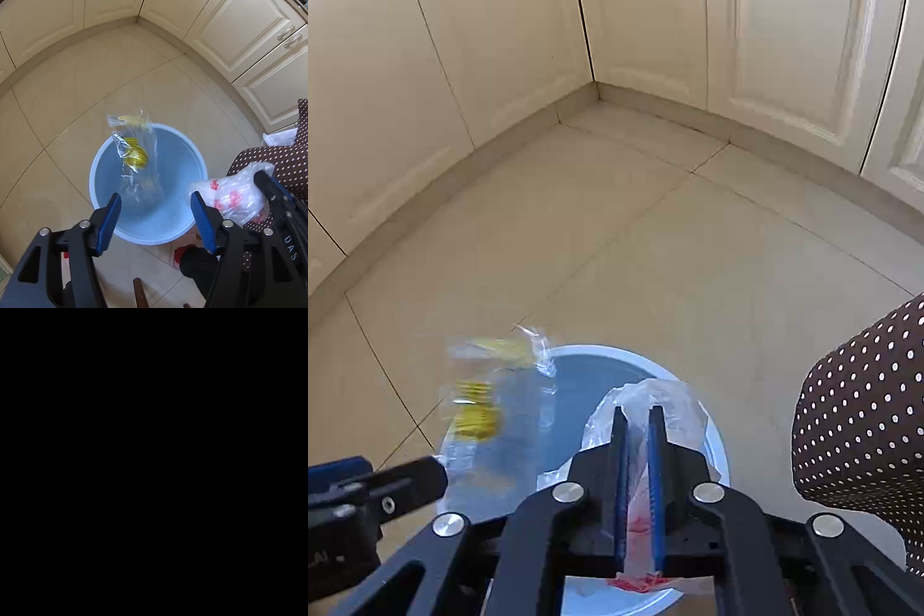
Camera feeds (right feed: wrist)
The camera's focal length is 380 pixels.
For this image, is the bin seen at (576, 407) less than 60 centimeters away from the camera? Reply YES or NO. YES.
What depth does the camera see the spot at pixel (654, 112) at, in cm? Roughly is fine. Approx. 101 centimeters.
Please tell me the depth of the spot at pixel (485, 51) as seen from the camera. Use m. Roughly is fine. Approx. 0.74 meters.
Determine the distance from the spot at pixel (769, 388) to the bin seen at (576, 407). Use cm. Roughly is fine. Approx. 32 centimeters.
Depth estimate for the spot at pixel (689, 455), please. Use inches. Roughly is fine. Approx. 4 inches.
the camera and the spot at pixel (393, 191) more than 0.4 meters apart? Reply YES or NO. YES.
